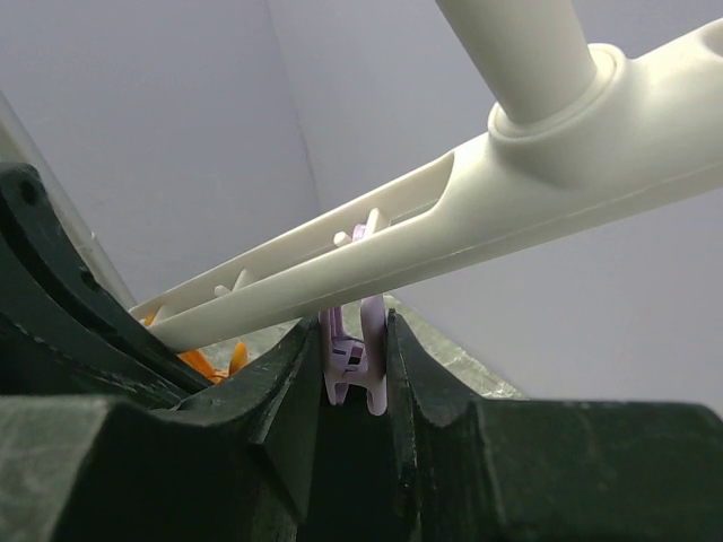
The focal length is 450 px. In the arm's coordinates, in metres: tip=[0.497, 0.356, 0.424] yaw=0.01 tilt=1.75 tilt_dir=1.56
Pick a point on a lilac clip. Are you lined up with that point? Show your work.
Lilac clip: pixel (356, 356)
Where the gripper would land if it went straight down: (354, 323)
Gap right in the image ≈ 0.001 m
Gap up in the image ≈ -0.013 m
Image right, in the arm's axes = (cos(yaw), sin(yaw)) = (cos(0.01), sin(0.01)) = (1.000, 0.010)
Image up, in the arm's axes = (-sin(yaw), cos(yaw)) = (-0.010, 1.000)
Move = gap right · image right + gap up · image up = 0.001 · (1.000, 0.010) + (-0.013) · (-0.010, 1.000) = (0.001, -0.013) m
New position = tip + move = (0.497, 0.356) + (0.001, -0.013) = (0.498, 0.343) m
Distance to move = √(0.001² + (-0.013)²) = 0.013 m
Lined up (within 0.02 m)? 0.013 < 0.02, so yes
